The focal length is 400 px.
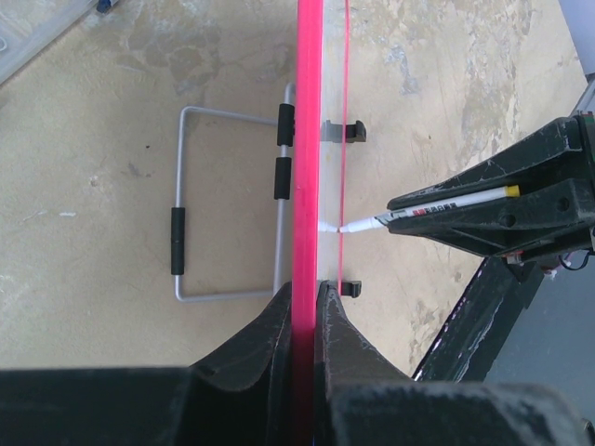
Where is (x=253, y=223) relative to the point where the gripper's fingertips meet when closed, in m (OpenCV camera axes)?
(-0.042, -0.025, 0.206)

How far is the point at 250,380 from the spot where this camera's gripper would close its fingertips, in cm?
8.4

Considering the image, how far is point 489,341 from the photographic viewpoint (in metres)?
0.522

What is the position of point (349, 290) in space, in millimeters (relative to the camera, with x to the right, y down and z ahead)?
(52, 67, 397)

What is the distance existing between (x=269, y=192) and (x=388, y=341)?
0.219 metres

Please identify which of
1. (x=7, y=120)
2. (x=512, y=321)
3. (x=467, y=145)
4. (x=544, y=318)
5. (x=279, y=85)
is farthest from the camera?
(x=544, y=318)

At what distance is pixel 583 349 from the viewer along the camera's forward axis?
0.654m

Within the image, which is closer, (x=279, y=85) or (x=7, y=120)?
(x=7, y=120)

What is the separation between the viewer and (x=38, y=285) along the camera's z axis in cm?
28.0

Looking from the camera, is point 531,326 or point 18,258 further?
point 531,326

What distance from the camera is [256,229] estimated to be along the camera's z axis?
0.355m

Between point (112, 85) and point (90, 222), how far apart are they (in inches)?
3.89

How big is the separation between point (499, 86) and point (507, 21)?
9.1 cm

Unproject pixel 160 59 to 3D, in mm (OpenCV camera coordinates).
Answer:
(-103, -124, 311)

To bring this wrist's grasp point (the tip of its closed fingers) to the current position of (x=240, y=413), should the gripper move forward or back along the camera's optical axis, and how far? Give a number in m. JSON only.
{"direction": "back", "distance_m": 0.102}

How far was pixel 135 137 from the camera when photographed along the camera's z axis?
30.5cm

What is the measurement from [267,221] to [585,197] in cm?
24.2

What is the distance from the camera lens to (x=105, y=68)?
29.4 cm

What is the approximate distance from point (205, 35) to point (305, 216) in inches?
11.06

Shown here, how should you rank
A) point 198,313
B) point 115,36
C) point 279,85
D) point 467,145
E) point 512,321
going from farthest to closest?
point 512,321 → point 467,145 → point 279,85 → point 198,313 → point 115,36

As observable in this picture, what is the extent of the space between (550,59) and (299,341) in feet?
2.204

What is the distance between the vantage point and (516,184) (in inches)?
9.34

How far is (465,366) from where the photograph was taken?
1.637 ft

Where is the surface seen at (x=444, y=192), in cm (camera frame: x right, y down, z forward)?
(9.7, -2.0, 25.6)

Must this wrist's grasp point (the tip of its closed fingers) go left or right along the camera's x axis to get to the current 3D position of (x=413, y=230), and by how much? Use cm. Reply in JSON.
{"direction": "right", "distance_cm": 7.7}

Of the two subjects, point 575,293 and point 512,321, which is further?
point 575,293

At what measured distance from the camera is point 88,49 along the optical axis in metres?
0.289
